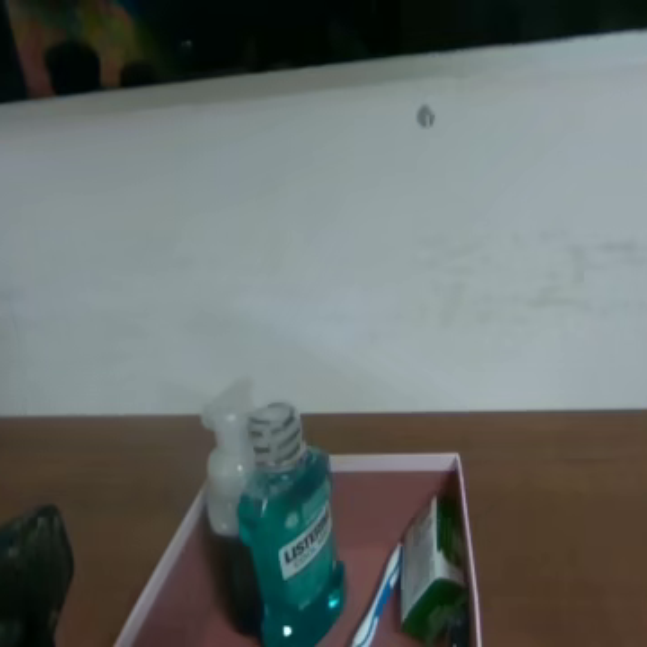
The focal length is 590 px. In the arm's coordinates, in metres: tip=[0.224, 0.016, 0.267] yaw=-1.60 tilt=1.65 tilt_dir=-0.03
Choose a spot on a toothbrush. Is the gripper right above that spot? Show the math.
Toothbrush: pixel (387, 584)
Where the gripper would land: below the image
Gap right in the image ≈ 0.003 m
Gap up in the image ≈ 0.269 m
Image right, in the arm's axes = (cos(yaw), sin(yaw)) = (cos(-1.60), sin(-1.60)) = (-0.029, -1.000)
Image up, in the arm's axes = (-sin(yaw), cos(yaw)) = (1.000, -0.029)
Move = gap right × image right + gap up × image up = 0.003 × (-0.029, -1.000) + 0.269 × (1.000, -0.029) = (0.269, -0.011) m
Target = tip + move = (0.224, 0.016) + (0.269, -0.011) = (0.493, 0.005) m
Length of the move = √(0.269² + (-0.011)²) = 0.269 m
Lined up (within 0.02 m)? 0.269 ≥ 0.02, so no
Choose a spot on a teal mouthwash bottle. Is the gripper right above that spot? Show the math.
Teal mouthwash bottle: pixel (284, 505)
Where the gripper would land: below the image
Gap right in the image ≈ -0.054 m
Gap up in the image ≈ 0.216 m
Image right, in the arm's axes = (cos(yaw), sin(yaw)) = (cos(-1.60), sin(-1.60)) = (-0.029, -1.000)
Image up, in the arm's axes = (-sin(yaw), cos(yaw)) = (1.000, -0.029)
Move = gap right × image right + gap up × image up = -0.054 × (-0.029, -1.000) + 0.216 × (1.000, -0.029) = (0.218, 0.048) m
Target = tip + move = (0.224, 0.016) + (0.218, 0.048) = (0.442, 0.064) m
Length of the move = √(0.218² + 0.048²) = 0.223 m
Lined up (within 0.02 m)? 0.223 ≥ 0.02, so no
